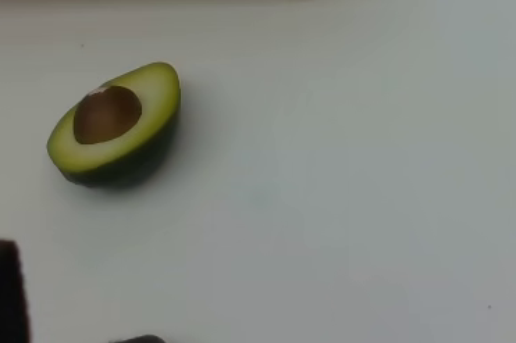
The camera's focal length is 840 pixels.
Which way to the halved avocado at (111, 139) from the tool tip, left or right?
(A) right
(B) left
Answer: B
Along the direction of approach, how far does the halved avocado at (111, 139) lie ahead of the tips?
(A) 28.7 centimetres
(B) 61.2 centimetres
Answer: A
